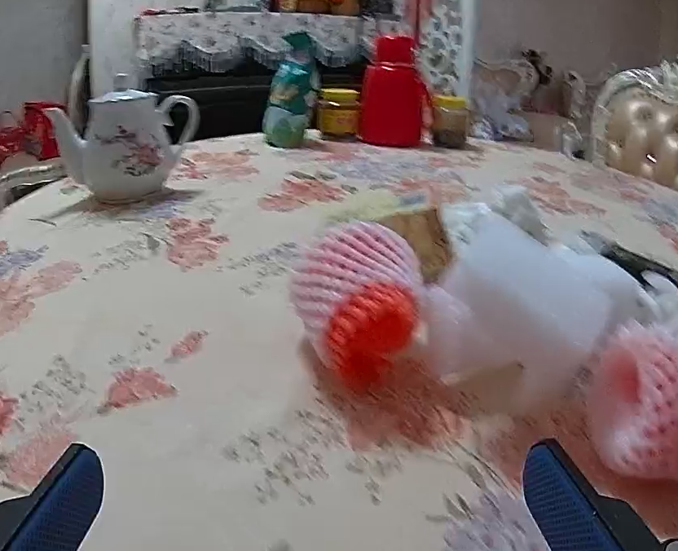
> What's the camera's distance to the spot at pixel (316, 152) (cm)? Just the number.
94.6
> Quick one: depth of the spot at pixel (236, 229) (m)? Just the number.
0.535
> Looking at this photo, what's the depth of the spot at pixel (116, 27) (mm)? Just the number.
2357
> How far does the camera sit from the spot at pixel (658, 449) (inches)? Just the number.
7.5
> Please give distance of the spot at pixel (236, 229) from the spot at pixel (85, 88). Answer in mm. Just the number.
2588
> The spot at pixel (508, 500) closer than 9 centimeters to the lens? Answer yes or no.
No.
